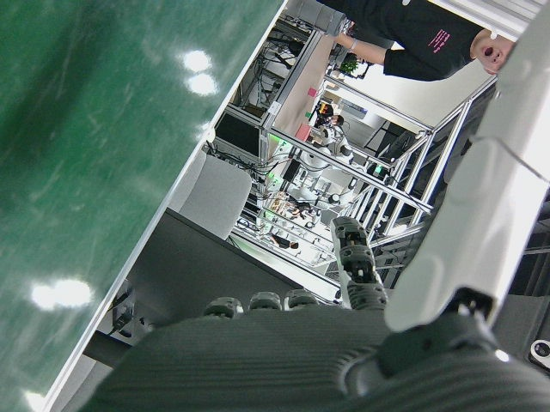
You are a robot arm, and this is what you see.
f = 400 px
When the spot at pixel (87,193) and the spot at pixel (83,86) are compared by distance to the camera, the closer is the spot at pixel (83,86).
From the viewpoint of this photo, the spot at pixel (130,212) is 21.1 cm away.
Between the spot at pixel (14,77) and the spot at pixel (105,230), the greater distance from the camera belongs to the spot at pixel (105,230).
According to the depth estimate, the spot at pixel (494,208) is 7.3 cm from the camera.
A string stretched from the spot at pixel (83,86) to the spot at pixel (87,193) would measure 5.0 cm.
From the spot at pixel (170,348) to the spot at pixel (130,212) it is 14.0 cm.
